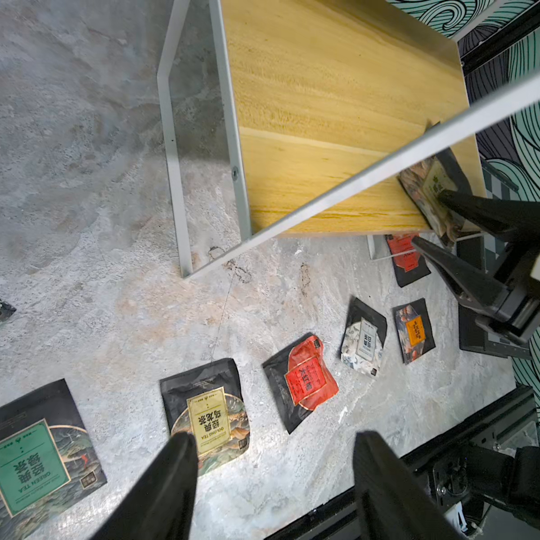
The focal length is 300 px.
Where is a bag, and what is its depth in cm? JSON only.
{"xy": [201, 394], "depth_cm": 29.8}
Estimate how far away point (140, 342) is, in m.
0.28
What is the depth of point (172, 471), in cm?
7.6
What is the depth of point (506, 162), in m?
0.70
